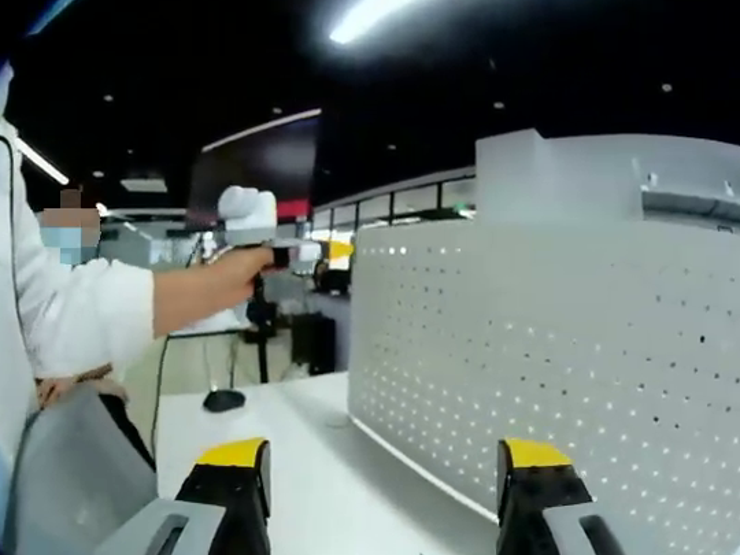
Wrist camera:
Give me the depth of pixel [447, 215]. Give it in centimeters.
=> Looks like 394.9 cm.
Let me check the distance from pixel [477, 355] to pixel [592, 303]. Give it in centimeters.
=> My estimate is 14.7 cm.
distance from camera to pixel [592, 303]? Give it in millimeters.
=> 203 mm or so.
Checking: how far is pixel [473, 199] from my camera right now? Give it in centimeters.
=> Estimated at 358.7 cm.
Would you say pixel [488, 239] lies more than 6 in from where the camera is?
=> yes
